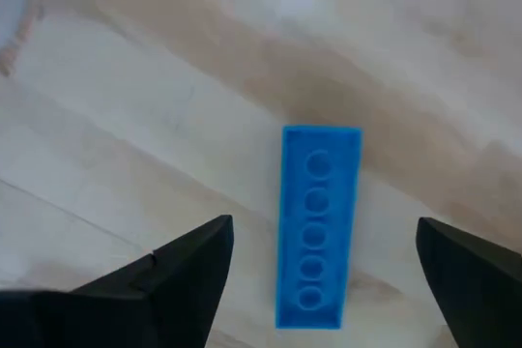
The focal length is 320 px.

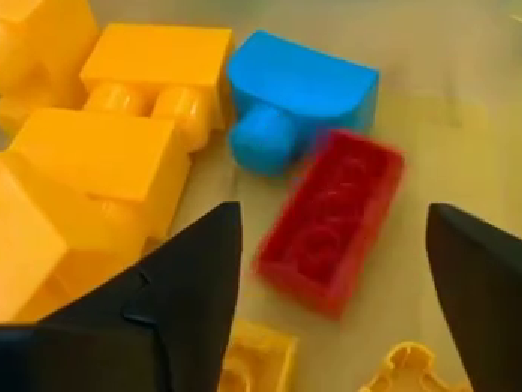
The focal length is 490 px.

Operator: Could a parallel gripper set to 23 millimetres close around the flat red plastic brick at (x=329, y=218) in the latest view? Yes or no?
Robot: no
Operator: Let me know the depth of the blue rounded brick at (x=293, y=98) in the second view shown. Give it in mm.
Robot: 200
